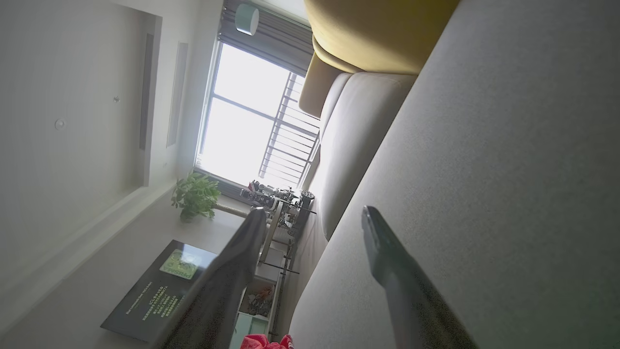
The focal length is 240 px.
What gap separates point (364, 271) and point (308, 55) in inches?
148.48

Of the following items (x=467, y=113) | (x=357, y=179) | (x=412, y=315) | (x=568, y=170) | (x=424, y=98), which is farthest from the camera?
(x=357, y=179)

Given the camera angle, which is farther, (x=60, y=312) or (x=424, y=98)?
(x=60, y=312)

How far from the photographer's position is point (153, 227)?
327.3 cm

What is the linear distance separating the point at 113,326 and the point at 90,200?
154.7 cm

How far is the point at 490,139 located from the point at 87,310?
321.7 centimetres

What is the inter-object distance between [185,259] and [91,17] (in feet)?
8.530

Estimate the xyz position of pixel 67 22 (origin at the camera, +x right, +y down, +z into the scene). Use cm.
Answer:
(-197.1, -139.5, 179.4)

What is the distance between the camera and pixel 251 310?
2.687 meters

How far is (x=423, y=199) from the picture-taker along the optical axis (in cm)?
25.6

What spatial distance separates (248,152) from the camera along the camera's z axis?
4.369 meters

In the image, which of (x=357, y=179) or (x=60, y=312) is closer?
(x=357, y=179)

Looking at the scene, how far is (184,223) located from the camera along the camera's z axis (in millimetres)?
3566

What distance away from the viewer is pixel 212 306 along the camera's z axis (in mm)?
67

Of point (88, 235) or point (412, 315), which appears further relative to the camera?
point (88, 235)

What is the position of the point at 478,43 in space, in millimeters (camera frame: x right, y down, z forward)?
(186, -167, 255)

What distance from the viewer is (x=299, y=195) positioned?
11.461 ft

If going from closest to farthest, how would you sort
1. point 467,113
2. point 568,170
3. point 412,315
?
point 412,315, point 568,170, point 467,113

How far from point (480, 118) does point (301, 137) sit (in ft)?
13.455

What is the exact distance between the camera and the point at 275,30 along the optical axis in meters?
3.318

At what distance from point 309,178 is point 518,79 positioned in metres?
4.191

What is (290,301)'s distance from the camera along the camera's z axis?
99.84 inches

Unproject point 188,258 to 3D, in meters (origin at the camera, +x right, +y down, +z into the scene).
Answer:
(-1.534, 0.811, 2.985)
